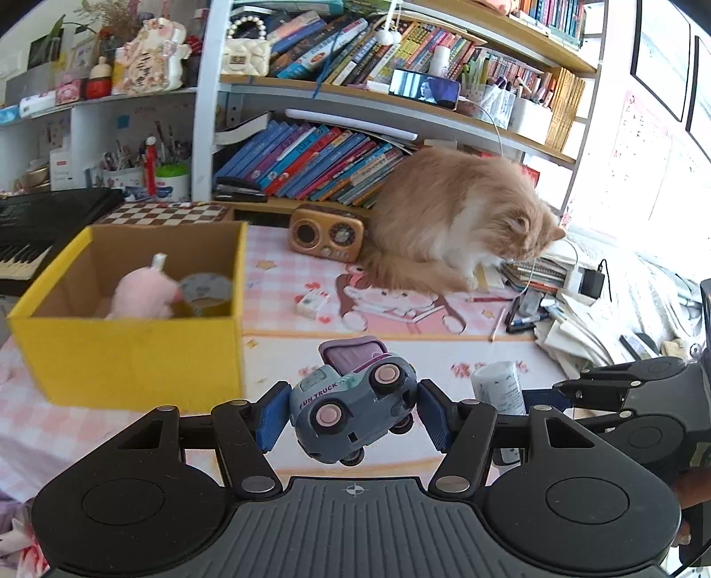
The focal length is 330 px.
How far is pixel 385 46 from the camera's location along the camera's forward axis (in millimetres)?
579

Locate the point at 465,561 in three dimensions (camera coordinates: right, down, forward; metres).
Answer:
(0.017, 0.040, 0.039)

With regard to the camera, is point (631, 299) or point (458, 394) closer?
point (458, 394)

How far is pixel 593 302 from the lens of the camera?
0.613 metres

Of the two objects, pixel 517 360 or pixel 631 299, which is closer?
pixel 517 360

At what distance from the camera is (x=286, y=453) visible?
280mm

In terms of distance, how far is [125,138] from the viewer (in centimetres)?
72.9

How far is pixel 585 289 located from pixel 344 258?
22.12 inches

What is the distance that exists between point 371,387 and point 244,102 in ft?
3.042

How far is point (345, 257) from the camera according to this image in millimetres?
605

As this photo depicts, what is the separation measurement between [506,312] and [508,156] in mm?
660

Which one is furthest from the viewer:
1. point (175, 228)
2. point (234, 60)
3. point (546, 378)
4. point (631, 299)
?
point (631, 299)

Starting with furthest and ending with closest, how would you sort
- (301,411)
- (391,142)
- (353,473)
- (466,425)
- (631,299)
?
(631,299), (391,142), (353,473), (301,411), (466,425)

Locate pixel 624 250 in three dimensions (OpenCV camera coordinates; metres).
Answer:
(1.205, -0.256, 1.120)

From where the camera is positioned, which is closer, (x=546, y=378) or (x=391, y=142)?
(x=546, y=378)

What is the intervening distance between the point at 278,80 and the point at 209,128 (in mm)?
172

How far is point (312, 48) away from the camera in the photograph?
1.776 ft

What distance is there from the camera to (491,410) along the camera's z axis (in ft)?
0.306

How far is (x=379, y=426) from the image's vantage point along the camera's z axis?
0.131 meters

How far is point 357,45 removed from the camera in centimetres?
57.3

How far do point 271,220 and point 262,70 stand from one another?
1.123ft

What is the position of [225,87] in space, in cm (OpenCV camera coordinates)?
(-27.9, -46.6, 55.0)

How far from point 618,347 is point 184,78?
102.4cm
